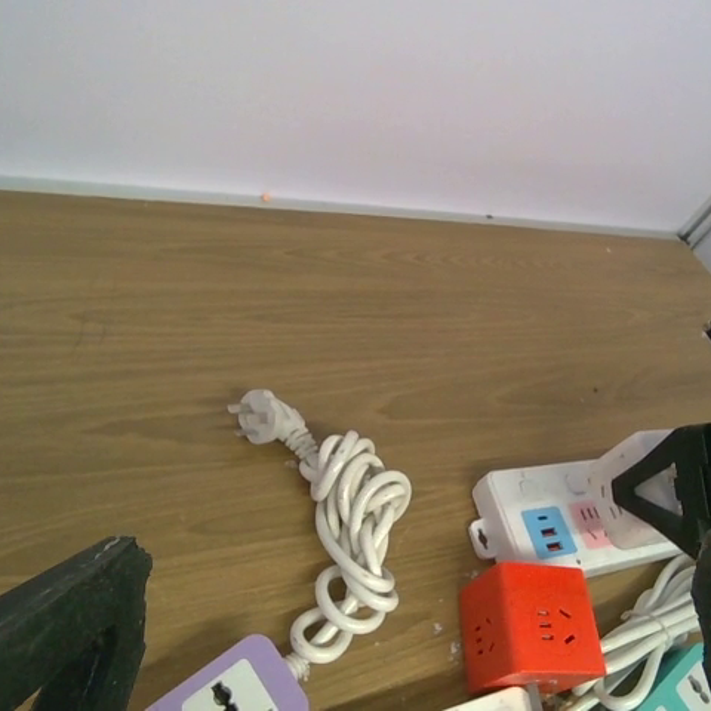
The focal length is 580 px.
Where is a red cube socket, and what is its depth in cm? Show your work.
Location: (529, 622)
Endpoints: (460, 637), (594, 618)
Span in the image = √((594 − 460)² + (637 − 618)²) = 135 px
Real span ≈ 7.9 cm
Depth = focal length × real span / span in the image = 580 × 7.9 / 135 = 33.9 cm
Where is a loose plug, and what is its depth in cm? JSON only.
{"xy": [258, 419], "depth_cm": 36.7}
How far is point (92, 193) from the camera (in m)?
0.476
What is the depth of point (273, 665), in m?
0.280
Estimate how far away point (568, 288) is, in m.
0.637
